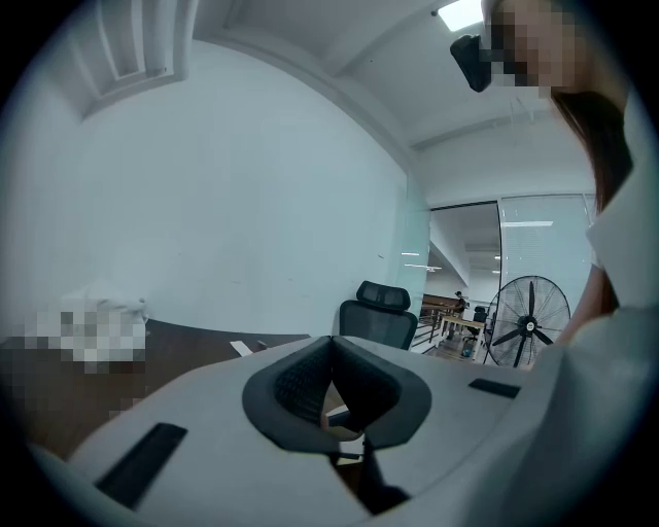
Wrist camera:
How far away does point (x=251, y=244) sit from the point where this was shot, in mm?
Roughly 739 mm
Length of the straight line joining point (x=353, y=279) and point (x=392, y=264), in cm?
Roughly 56.1 cm
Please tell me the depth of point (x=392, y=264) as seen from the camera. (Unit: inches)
Roughly 59.0 in
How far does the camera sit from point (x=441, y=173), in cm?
Roughly 198.0 cm
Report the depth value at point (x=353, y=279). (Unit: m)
Roughly 1.177 m
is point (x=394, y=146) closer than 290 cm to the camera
Yes
